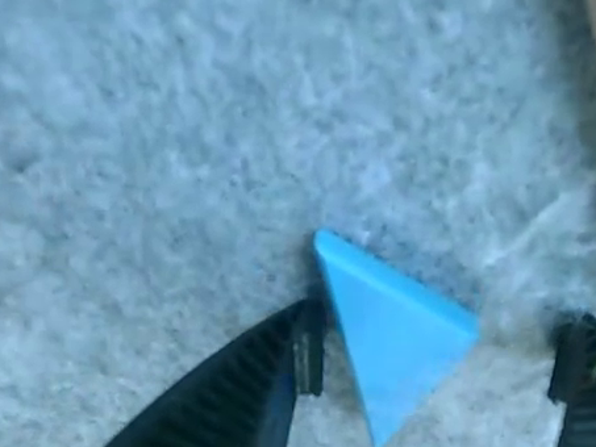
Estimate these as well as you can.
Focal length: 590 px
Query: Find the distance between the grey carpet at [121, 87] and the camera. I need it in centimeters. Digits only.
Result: 10.0
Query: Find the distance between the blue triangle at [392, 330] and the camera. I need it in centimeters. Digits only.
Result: 10.6
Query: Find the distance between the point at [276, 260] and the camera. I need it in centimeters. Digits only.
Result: 11.2
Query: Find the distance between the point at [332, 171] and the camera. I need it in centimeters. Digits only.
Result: 10.3
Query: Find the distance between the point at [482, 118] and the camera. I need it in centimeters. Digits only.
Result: 9.6
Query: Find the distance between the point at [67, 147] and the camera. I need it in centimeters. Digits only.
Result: 10.6
